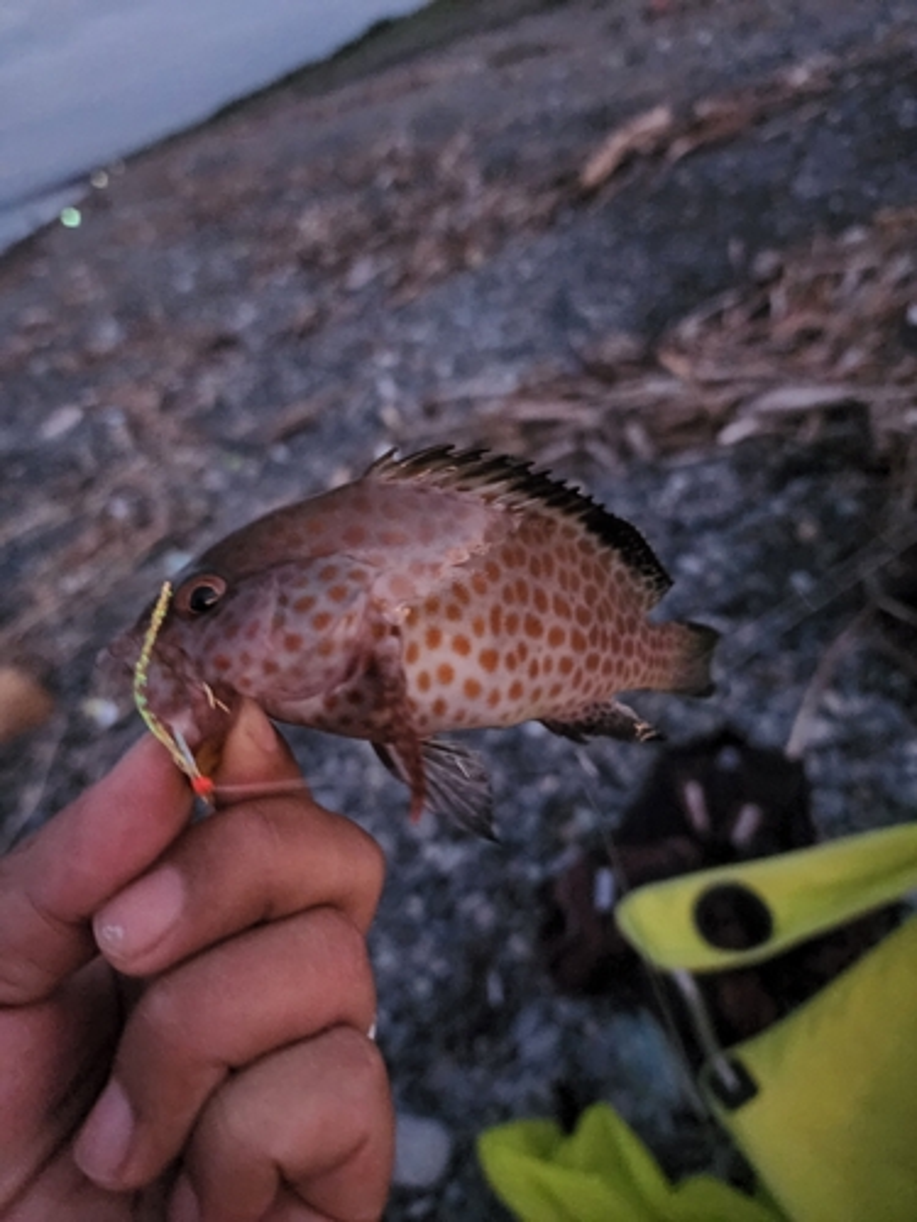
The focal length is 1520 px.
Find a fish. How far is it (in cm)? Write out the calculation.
Location: (426, 621)
Edges: (113, 646), (715, 631)
Size in the image = sqrt((715 - 113)**2 + (646 - 631)**2) = 602 px
True size ~ 9.5 cm
Distance = focal length * true size / size in the image = 1520 * 9.5 / 602 = 24.0 cm
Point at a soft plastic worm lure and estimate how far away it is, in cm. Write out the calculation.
Location: (152, 717)
Edges: (162, 585), (204, 800)
Size in the image = sqrt((204 - 162)**2 + (800 - 585)**2) = 219 px
True size ~ 3.3 cm
Distance = focal length * true size / size in the image = 1520 * 3.3 / 219 = 22.9 cm
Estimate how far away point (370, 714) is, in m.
0.235
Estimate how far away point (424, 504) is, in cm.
24.1
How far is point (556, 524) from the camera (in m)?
0.253
